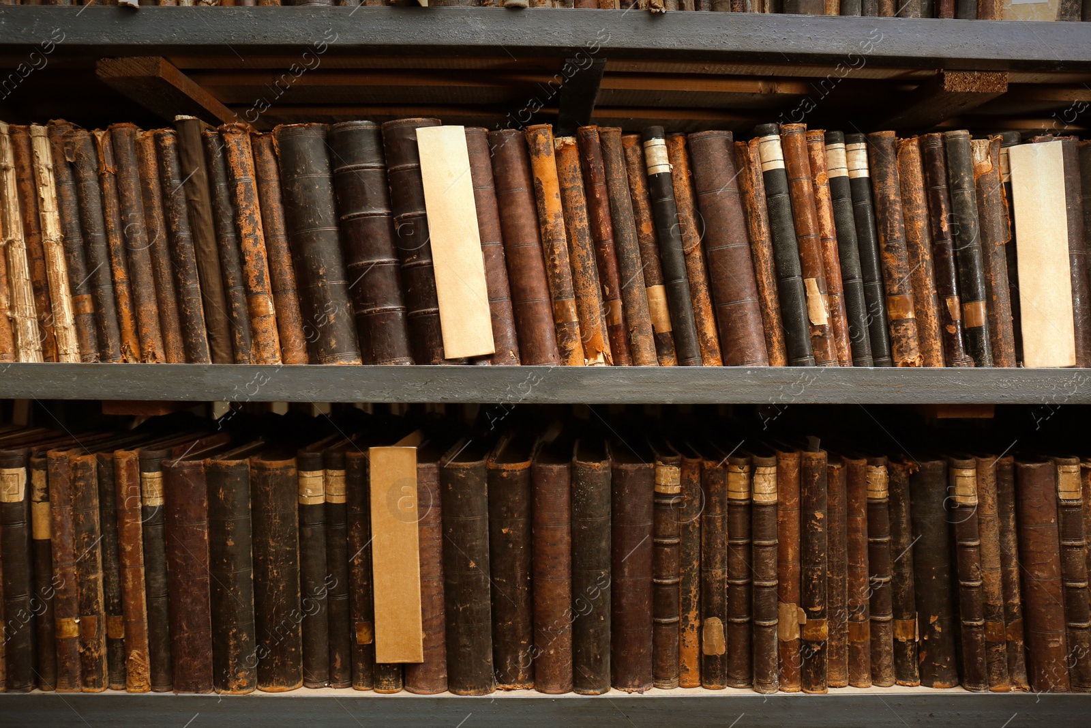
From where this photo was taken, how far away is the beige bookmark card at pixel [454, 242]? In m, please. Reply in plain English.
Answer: The camera is 0.648 m from the beige bookmark card at pixel [454, 242].
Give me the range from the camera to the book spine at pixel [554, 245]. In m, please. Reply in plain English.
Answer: It's 0.663 m away.
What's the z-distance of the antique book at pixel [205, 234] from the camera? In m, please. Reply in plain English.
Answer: 0.655 m from the camera.
